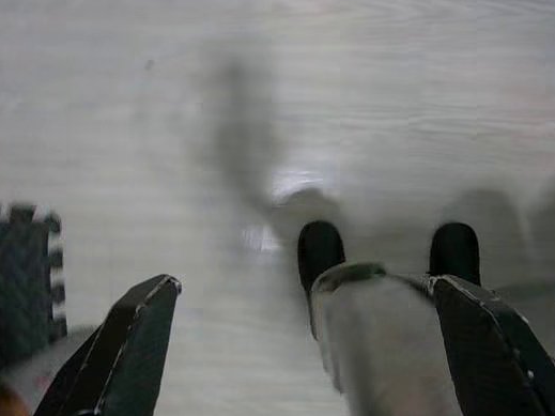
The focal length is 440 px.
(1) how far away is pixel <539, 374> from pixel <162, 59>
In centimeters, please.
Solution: 66.9 centimeters.
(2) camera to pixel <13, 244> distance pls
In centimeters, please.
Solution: 67.1 centimeters.
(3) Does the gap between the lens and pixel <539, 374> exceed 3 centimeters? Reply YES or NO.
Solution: YES.
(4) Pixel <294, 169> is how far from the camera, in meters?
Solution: 0.665 meters.
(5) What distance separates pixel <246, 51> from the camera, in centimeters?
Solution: 64.9 centimeters.
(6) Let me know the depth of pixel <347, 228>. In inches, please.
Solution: 26.5 inches.
